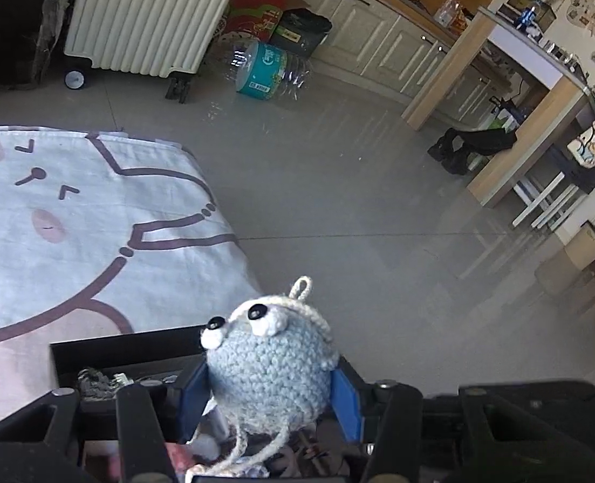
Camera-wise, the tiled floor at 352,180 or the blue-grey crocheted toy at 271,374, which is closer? The blue-grey crocheted toy.
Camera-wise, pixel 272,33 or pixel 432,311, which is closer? Pixel 432,311.
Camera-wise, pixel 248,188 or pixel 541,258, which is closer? Pixel 248,188.
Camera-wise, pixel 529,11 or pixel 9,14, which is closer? Pixel 9,14.
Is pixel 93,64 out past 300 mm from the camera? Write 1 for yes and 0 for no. 1
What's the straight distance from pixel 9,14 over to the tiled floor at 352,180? 952 mm.
